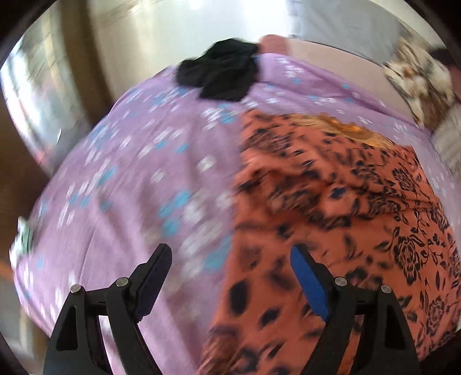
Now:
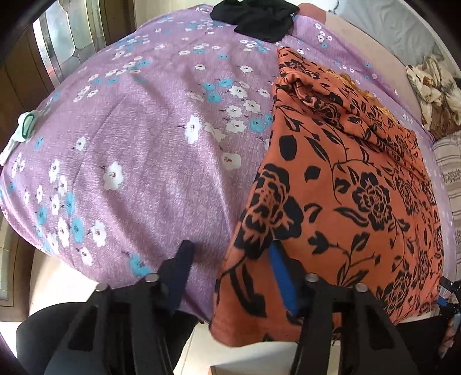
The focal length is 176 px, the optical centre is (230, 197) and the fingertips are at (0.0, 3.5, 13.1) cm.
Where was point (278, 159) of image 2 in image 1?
[228, 316]
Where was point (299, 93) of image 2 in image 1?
[265, 186]
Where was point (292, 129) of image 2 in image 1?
[247, 268]
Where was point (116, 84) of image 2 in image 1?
[87, 209]
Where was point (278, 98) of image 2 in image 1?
[237, 211]
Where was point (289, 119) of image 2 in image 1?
[246, 250]
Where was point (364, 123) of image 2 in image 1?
[350, 192]
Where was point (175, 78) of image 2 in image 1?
[133, 204]
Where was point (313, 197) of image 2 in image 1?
[272, 337]
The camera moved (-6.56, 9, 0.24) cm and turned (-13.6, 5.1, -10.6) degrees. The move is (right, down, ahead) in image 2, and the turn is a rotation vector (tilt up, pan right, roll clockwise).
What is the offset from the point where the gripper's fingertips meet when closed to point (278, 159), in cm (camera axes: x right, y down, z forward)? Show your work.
Match in image 1: (228, 316)
Lens distortion: too large to triangulate
Estimated depth ~ 14.1 cm
Right of the camera ~ 4.0 cm
Down from the camera ~ -3.1 cm
From the fingertips = (right, down, depth) - fingertips = (4.0, -3.1, 14.1) - (0.0, 3.5, 13.1) = (4.0, -6.6, 1.0) cm
Is that point where the fingertips would close? no
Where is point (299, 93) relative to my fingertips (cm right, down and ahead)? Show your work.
Match in image 1: (265, 186)
Lens distortion: too large to triangulate
Estimated depth ~ 19.6 cm
Right of the camera ~ 9.4 cm
Down from the camera ~ -14.2 cm
From the fingertips = (right, down, depth) - fingertips = (9.4, -14.2, 19.6) - (0.0, 3.5, 13.1) = (9.4, -17.7, 6.5) cm
Is that point where the fingertips would close? no
